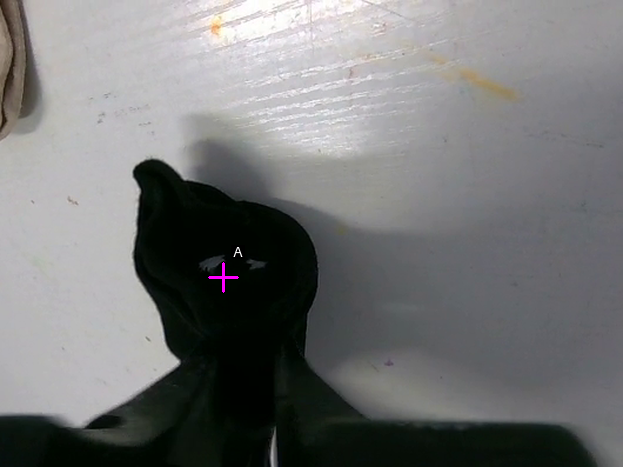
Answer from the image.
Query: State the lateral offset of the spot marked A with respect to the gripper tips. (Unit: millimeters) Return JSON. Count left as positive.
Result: {"left_mm": 8}
